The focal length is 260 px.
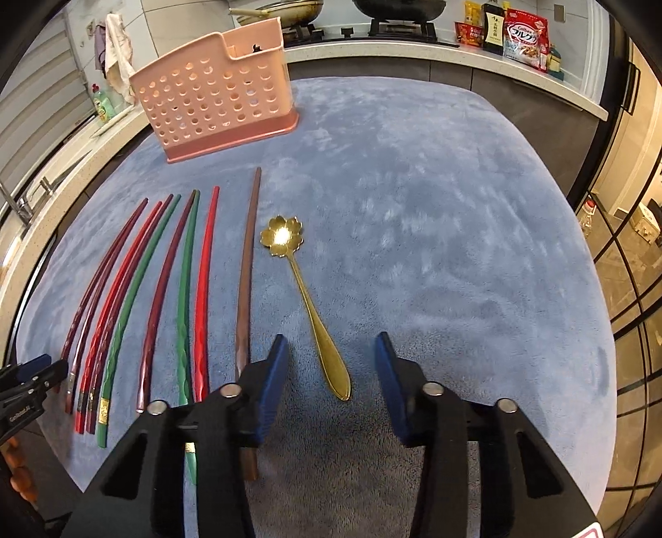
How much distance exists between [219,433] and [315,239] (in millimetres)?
129

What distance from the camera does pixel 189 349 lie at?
0.438 feet

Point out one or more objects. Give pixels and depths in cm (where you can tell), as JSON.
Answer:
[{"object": "cereal bag", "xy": [525, 37]}, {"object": "gold spoon", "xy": [315, 314], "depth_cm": 13.8}, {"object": "single brown chopstick", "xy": [248, 265], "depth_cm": 15.8}]

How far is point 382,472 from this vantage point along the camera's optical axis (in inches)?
3.61

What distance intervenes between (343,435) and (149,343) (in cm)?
13.2

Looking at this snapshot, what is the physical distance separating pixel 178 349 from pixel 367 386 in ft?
0.369

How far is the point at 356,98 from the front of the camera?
1.001 feet

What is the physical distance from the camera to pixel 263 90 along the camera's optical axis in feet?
0.689

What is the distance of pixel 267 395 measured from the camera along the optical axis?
8.1 cm

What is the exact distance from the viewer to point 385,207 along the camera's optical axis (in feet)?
0.571

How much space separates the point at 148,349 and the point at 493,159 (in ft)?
1.098

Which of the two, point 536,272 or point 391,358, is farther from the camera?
point 536,272

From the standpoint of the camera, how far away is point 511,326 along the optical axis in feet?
0.390

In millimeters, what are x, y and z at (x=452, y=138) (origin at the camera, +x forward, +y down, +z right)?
(224, -151, 128)

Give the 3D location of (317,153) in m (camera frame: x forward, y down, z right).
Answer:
(0.222, -0.118, -0.015)

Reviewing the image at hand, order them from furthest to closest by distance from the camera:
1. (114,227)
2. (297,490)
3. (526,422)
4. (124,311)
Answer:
(114,227) → (124,311) → (297,490) → (526,422)

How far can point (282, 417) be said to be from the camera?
11.1cm

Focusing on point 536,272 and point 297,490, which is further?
point 536,272
